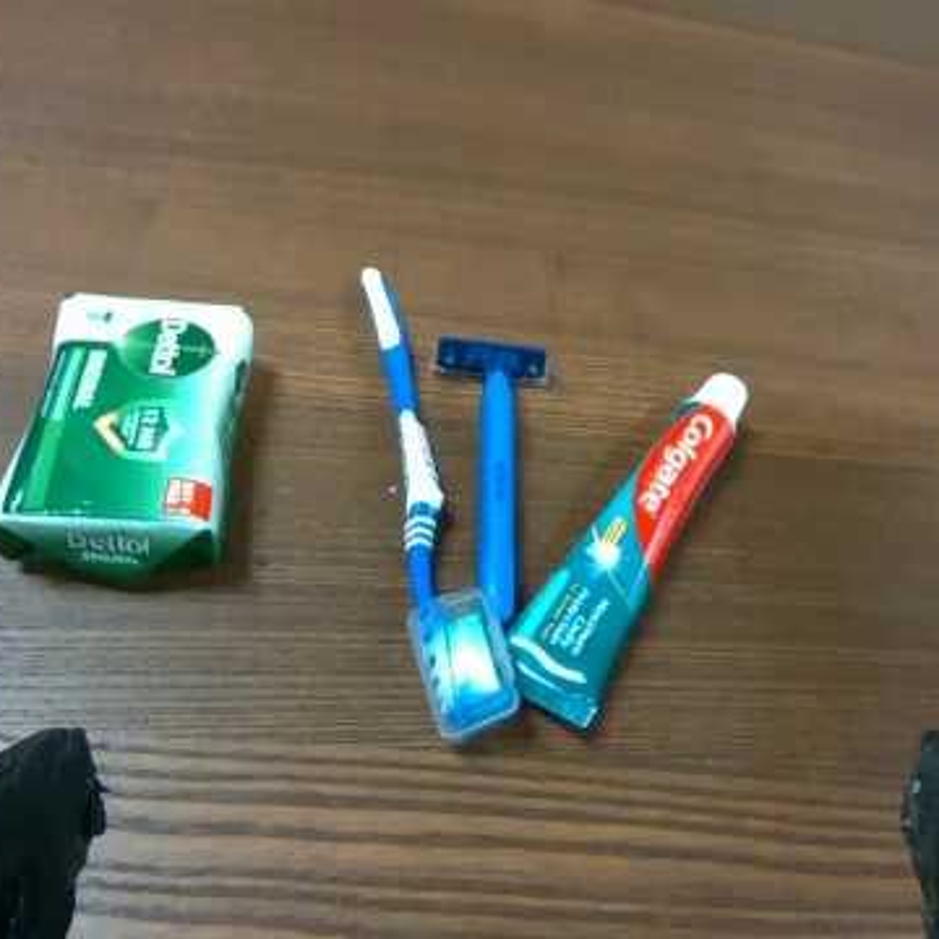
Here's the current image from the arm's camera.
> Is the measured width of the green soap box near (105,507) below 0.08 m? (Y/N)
Y
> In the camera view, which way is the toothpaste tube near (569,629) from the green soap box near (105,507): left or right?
Right
